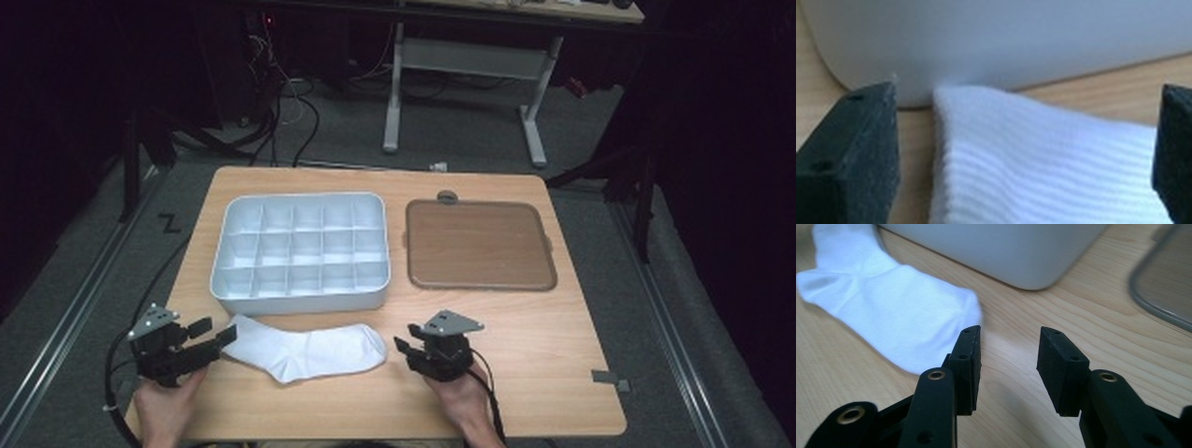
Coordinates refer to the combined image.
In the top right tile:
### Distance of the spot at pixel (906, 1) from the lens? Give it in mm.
Approx. 156 mm.

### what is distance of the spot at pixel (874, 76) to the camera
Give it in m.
Approx. 0.189 m.

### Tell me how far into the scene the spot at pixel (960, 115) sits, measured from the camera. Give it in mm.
Approx. 203 mm.

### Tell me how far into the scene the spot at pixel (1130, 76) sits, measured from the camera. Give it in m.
Approx. 0.280 m.

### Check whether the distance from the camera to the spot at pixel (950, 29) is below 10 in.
Yes.

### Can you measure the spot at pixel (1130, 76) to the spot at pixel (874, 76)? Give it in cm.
Approx. 15.1 cm.

